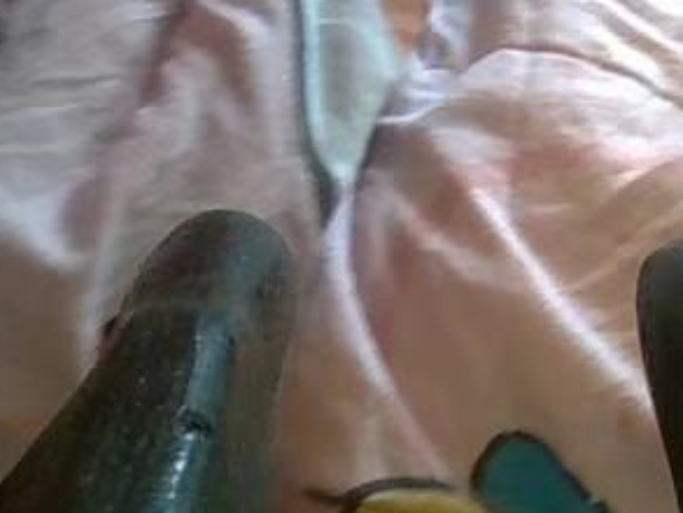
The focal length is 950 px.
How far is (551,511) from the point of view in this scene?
0.922ft

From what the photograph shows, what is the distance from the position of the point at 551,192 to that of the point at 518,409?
7.0cm

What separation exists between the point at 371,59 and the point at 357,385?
107 millimetres

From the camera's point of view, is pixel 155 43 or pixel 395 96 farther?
pixel 395 96

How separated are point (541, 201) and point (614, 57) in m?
0.07

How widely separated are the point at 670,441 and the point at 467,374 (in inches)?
7.46

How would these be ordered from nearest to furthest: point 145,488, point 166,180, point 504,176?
point 145,488 < point 166,180 < point 504,176

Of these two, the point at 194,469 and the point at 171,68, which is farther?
the point at 171,68

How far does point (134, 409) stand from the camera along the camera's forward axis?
65 mm

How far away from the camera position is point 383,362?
11.27 inches

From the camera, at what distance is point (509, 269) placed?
0.937ft

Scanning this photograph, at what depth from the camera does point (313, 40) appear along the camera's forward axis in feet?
0.97

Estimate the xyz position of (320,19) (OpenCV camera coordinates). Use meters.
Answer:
(-0.007, -0.076, 0.300)

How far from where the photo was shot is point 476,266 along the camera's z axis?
0.29 m

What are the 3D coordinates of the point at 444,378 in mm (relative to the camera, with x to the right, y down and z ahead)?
(31, 37, 283)

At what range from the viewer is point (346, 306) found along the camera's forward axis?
0.29 meters

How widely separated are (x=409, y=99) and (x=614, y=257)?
92 mm

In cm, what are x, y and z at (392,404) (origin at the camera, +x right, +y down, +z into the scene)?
(1.5, 4.4, 28.1)

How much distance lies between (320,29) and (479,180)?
0.07 meters

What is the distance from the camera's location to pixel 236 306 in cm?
8.0

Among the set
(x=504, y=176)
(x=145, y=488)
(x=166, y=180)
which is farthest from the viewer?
(x=504, y=176)

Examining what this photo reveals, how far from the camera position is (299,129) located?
28.4 cm

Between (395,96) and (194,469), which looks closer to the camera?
(194,469)
